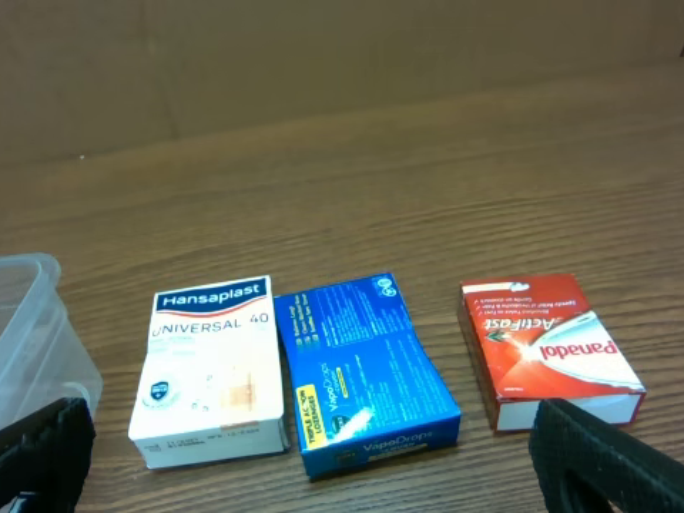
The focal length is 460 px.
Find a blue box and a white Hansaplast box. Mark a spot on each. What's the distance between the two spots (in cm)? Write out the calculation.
Blue box: at (374, 403), depth: about 23.4 cm
White Hansaplast box: at (210, 401), depth: about 24.5 cm
Offset in the image plane: about 8.5 cm
Depth offset = 24.5 - 23.4 = 1.1 cm
Total distance = sqrt(offset in the image plane^2 + depth offset^2) = sqrt(8.5^2 + 1.1^2) = 8.6 cm
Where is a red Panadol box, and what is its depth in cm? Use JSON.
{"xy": [545, 349], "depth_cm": 24.8}
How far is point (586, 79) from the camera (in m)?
0.584
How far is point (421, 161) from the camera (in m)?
0.476
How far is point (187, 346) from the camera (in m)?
0.274
